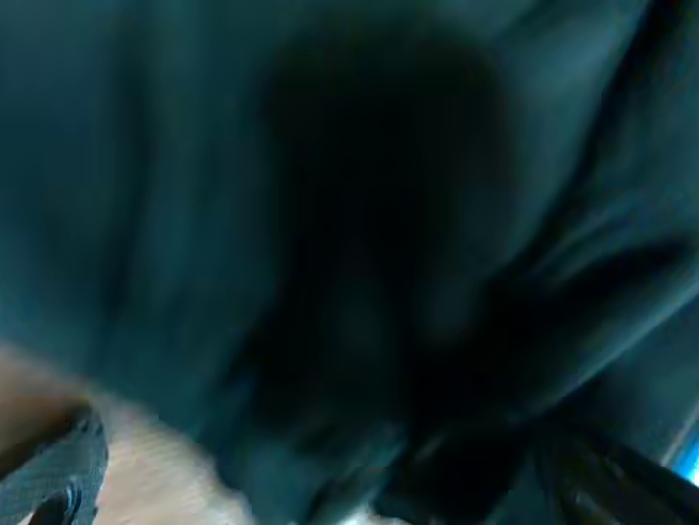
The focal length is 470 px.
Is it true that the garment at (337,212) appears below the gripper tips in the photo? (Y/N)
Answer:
N
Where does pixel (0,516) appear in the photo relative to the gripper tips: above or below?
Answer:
below
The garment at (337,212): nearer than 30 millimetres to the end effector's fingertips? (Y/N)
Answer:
N
